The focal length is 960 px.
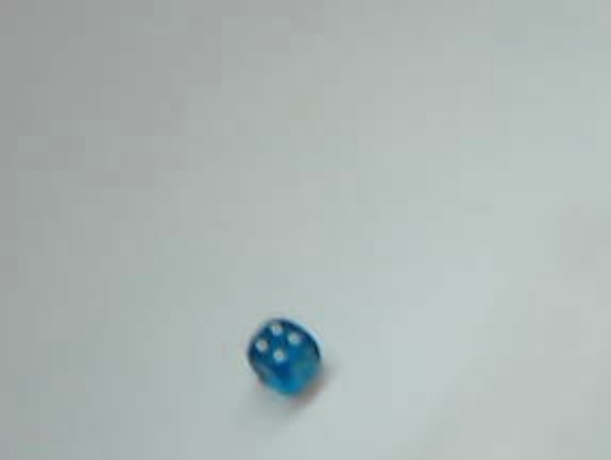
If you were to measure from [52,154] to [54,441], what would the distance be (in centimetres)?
8.9

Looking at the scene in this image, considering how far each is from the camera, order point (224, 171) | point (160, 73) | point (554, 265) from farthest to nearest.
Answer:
point (160, 73) > point (224, 171) > point (554, 265)

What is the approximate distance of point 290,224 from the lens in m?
0.24

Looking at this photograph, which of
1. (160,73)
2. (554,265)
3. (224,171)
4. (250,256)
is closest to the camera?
(554,265)

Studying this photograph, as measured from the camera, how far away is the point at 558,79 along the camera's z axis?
10.09 inches

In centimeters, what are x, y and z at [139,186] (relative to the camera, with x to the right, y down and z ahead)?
(-4.2, -1.1, 26.1)

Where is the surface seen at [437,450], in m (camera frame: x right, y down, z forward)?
(0.027, 0.045, 0.195)

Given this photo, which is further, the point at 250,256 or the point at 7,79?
the point at 7,79

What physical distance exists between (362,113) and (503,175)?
4.4 centimetres

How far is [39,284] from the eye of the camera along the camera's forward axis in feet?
0.81

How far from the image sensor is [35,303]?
0.797ft

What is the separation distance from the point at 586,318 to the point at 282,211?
0.267ft

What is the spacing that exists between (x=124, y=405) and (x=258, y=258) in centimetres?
4.7

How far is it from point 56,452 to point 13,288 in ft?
0.16

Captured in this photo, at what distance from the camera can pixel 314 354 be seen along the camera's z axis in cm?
20.7

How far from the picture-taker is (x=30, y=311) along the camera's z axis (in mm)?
241

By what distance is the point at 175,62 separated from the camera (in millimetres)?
290

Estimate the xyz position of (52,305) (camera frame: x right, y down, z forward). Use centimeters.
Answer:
(-6.0, 1.9, 24.1)

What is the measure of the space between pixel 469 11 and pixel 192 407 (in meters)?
0.14

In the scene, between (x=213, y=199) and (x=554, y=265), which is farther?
(x=213, y=199)

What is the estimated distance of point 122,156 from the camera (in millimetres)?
270

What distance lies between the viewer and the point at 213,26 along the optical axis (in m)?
0.30

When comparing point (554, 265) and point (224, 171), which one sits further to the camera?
point (224, 171)
